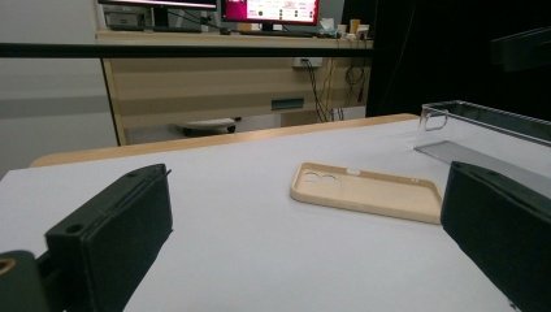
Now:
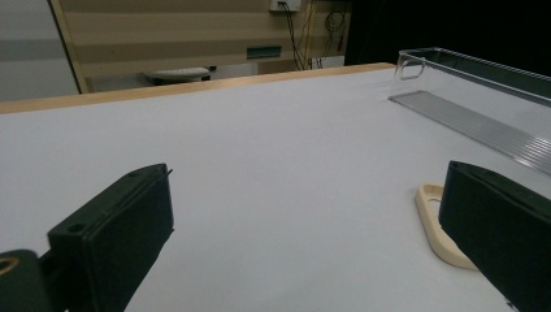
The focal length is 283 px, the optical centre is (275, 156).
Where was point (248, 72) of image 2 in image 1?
[272, 123]
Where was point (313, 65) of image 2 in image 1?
[335, 115]
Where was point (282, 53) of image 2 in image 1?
[305, 105]
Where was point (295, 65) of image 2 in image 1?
[317, 116]
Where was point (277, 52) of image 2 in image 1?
[300, 104]
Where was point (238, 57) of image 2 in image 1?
[263, 108]
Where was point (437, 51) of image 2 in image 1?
[459, 104]
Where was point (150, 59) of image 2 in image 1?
[182, 111]
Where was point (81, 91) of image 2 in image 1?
[119, 143]
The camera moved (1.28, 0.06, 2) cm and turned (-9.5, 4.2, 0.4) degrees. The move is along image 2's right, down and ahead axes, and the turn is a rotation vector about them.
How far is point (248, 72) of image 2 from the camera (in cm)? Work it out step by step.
Same point in image 1: (272, 123)
Lens distortion: small
With the camera's turn undone = (272, 123) rotated by (9.5, -4.2, -0.4) degrees = (250, 74)
Disparity in x = 250 − 248 = 2 px, too small to triangulate
Depth by eye ≈ 220.8 cm
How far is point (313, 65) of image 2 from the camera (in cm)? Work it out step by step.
Same point in image 1: (335, 115)
Lens distortion: small
With the camera's turn undone = (335, 115) rotated by (9.5, -4.2, -0.4) degrees = (315, 66)
Disparity in x = 315 − 313 = 2 px, too small to triangulate
Depth by eye ≈ 173.2 cm
